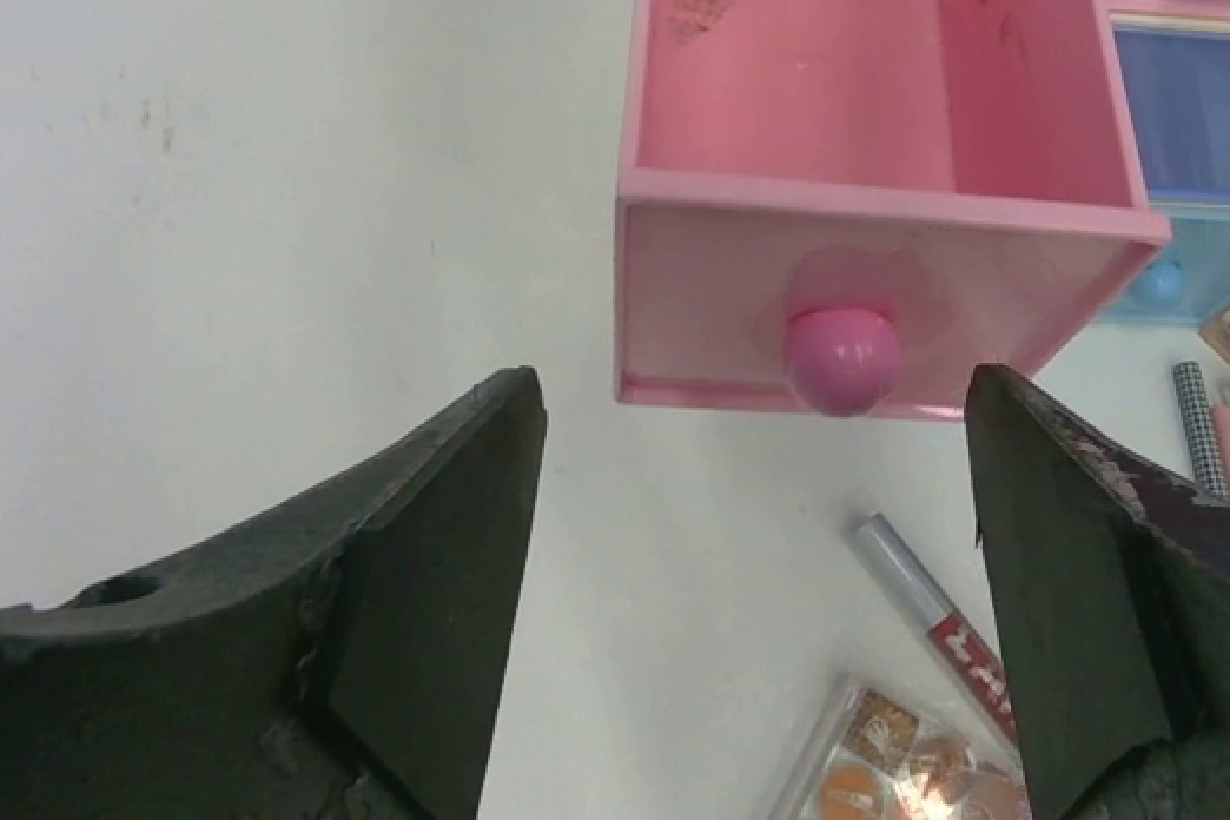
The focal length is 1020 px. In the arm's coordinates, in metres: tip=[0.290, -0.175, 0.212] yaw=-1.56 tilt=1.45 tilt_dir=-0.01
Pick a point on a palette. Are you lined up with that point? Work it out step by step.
Palette: at (908, 778)
Spot straight below the gripper: (680, 661)
Error right in the image ≈ 0.070 m
Error up in the image ≈ -0.034 m
Image right, in the arm's axes = (cos(yaw), sin(yaw)) = (cos(-1.56), sin(-1.56)) = (0.011, -1.000)
Image up, in the arm's axes = (-sin(yaw), cos(yaw)) = (1.000, 0.011)
Move = error right · image right + error up · image up = 0.070 · (0.011, -1.000) + (-0.034) · (1.000, 0.011) = (-0.033, -0.070) m
New position = tip + move = (0.290, -0.175) + (-0.033, -0.070) = (0.257, -0.245) m
Distance to move = √((-0.033)² + (-0.070)²) = 0.077 m
Lined up (within 0.02 m)? 0.077 ≥ 0.02, so no
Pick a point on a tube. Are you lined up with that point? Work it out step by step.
Tube: at (943, 623)
Spot straight below the gripper: (680, 661)
Error right in the image ≈ 0.083 m
Error up in the image ≈ 0.010 m
Image right, in the arm's axes = (cos(yaw), sin(yaw)) = (cos(-1.56), sin(-1.56)) = (0.011, -1.000)
Image up, in the arm's axes = (-sin(yaw), cos(yaw)) = (1.000, 0.011)
Move = error right · image right + error up · image up = 0.083 · (0.011, -1.000) + 0.010 · (1.000, 0.011) = (0.011, -0.083) m
New position = tip + move = (0.290, -0.175) + (0.011, -0.083) = (0.301, -0.258) m
Distance to move = √(0.011² + (-0.083)²) = 0.084 m
Lined up (within 0.02 m)? 0.084 ≥ 0.02, so no
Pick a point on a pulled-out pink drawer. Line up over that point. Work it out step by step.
Pulled-out pink drawer: at (861, 22)
Spot straight below the gripper: (680, 661)
Error right in the image ≈ 0.029 m
Error up in the image ≈ 0.110 m
Image right, in the arm's axes = (cos(yaw), sin(yaw)) = (cos(-1.56), sin(-1.56)) = (0.011, -1.000)
Image up, in the arm's axes = (-sin(yaw), cos(yaw)) = (1.000, 0.011)
Move = error right · image right + error up · image up = 0.029 · (0.011, -1.000) + 0.110 · (1.000, 0.011) = (0.110, -0.028) m
New position = tip + move = (0.290, -0.175) + (0.110, -0.028) = (0.400, -0.203) m
Distance to move = √(0.110² + (-0.028)²) = 0.114 m
Lined up before the move (within 0.02 m)? 0.114 ≥ 0.02, so no
